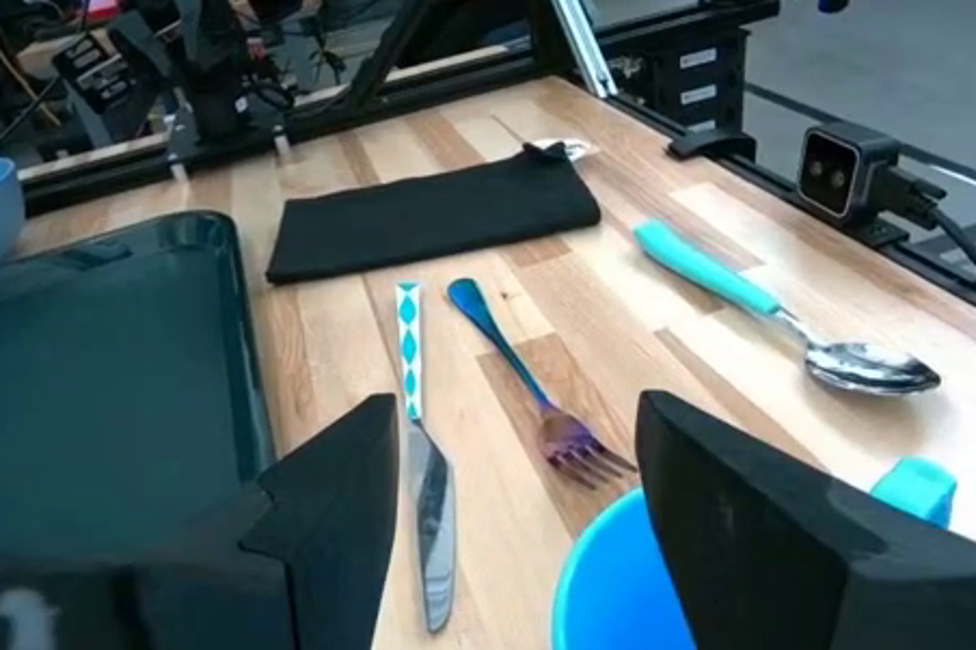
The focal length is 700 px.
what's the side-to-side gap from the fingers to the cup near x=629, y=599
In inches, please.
The lateral offset of the cup near x=629, y=599 from the gripper fingertips is 1.2 in right.
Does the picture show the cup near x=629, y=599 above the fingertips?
No.
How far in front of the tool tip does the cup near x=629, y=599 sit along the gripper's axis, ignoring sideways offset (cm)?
For the fingertips to be even with the cup near x=629, y=599, the arm must advance 4.1 cm.
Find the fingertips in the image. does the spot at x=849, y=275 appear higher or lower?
The spot at x=849, y=275 is higher in the image.
